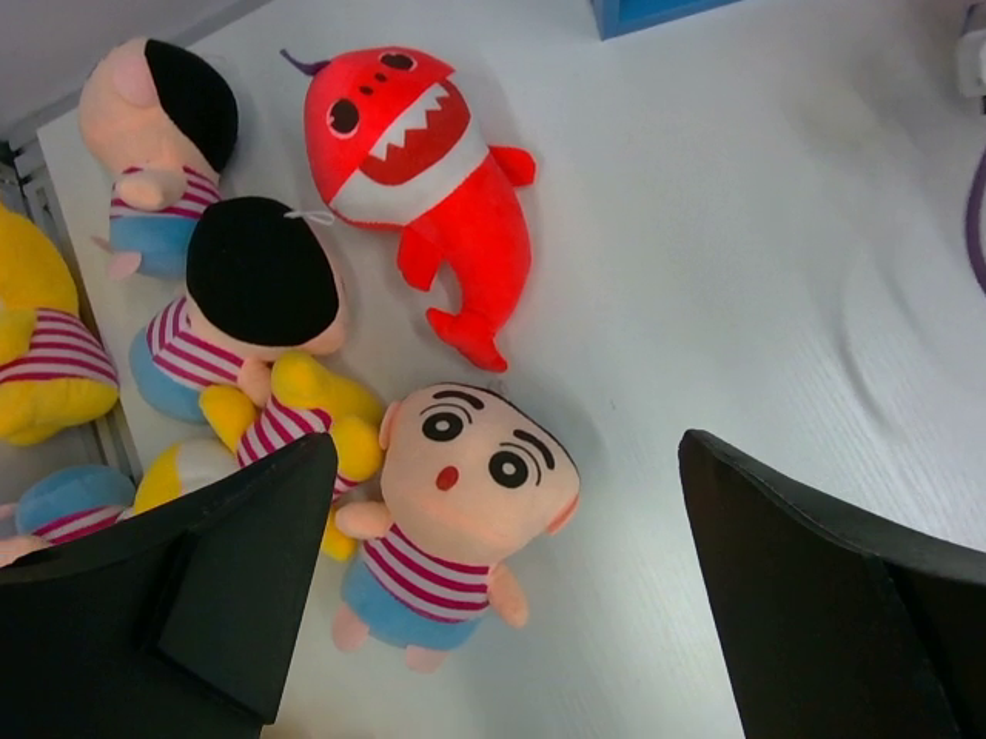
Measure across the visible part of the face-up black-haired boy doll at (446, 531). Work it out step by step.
Physical size ≈ 16.2 cm
Edges: (396, 646), (505, 399)
Apparent size = sqrt((505 - 396)^2 + (646 - 399)^2) = 270 px
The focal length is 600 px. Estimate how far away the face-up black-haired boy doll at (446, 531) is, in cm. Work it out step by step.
Distance from the camera = focal length * physical size / apparent size = 600 * 16.2 / 270 = 36.0 cm
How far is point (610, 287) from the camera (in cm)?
42.7
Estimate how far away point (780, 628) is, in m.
0.094
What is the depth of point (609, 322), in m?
0.423
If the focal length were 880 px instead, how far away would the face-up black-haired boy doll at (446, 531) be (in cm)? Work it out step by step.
Distance from the camera = focal length * physical size / apparent size = 880 * 16.2 / 270 = 52.8 cm
